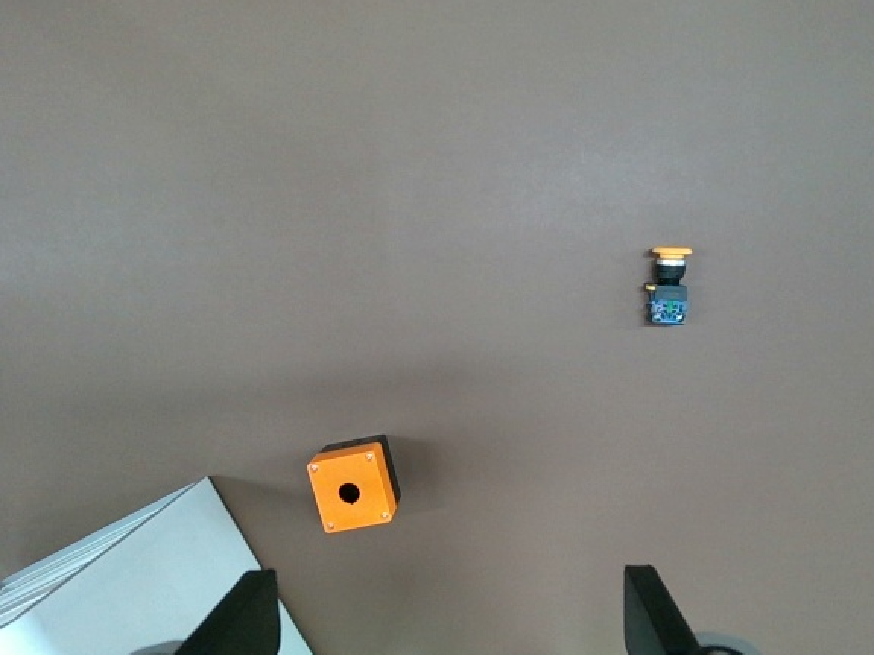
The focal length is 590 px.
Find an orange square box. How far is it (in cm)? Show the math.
Pixel: (353, 474)
Endpoints: (344, 443), (364, 526)
Apparent size = sqrt((364 - 344)^2 + (526 - 443)^2) = 85 px
Real size: about 8.8 cm
Distance from the camera = focal length * real size / apparent size = 590 * 8.8 / 85 = 61.1 cm
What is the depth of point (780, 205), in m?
0.596
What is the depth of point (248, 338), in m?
0.633
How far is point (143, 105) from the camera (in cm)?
59.3
